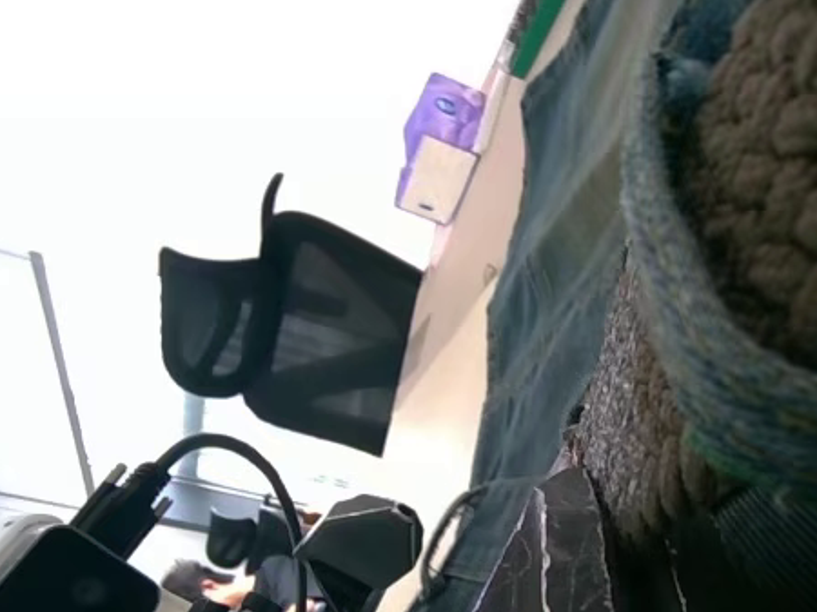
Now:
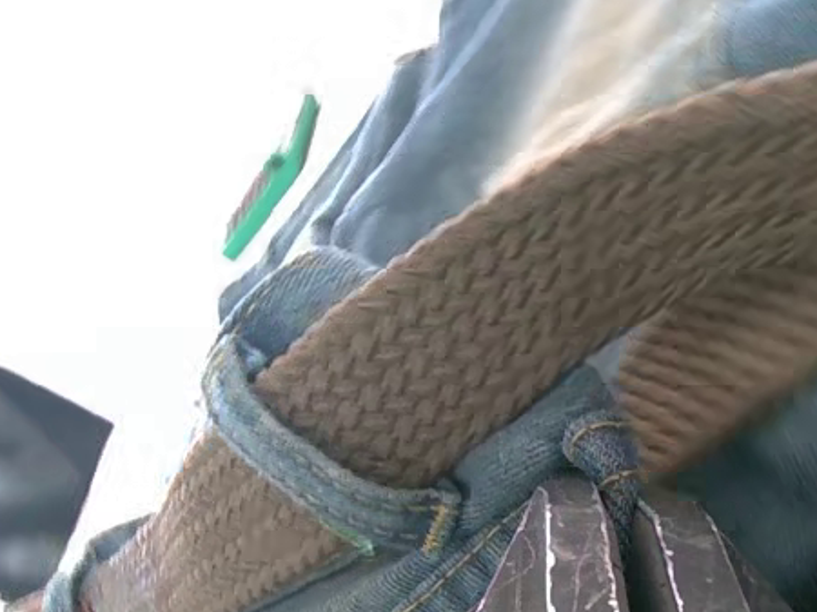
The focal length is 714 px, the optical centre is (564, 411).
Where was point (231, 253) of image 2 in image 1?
[523, 63]
